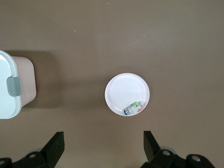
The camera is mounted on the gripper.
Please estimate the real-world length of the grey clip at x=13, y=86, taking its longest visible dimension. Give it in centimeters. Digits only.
6.8
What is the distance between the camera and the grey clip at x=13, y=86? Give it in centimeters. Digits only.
44.6
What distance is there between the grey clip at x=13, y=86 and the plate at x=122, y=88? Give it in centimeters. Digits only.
39.3
